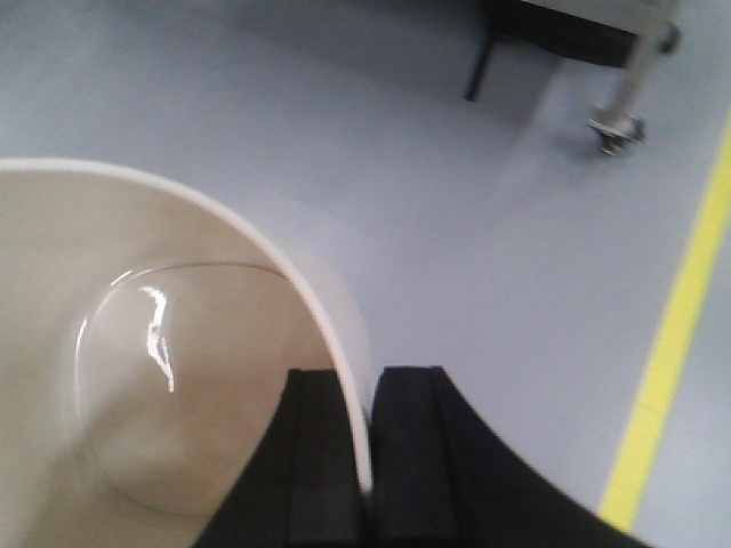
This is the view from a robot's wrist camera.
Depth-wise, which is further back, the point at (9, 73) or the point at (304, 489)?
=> point at (9, 73)
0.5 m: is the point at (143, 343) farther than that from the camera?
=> Nope.
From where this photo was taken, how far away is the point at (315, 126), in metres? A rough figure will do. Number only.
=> 1.5
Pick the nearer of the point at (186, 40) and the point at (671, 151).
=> point at (671, 151)
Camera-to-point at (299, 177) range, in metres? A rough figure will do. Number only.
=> 1.4
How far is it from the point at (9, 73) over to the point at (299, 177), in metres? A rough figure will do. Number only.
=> 1.0
